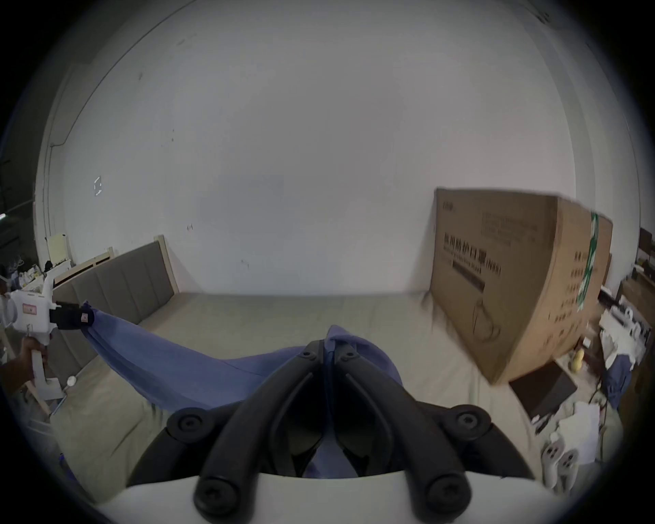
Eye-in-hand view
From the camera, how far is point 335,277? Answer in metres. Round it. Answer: Approx. 0.90 metres
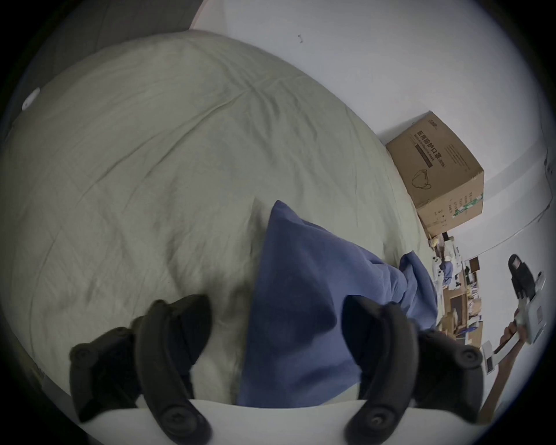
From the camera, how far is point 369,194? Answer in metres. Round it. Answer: Approx. 0.30 metres
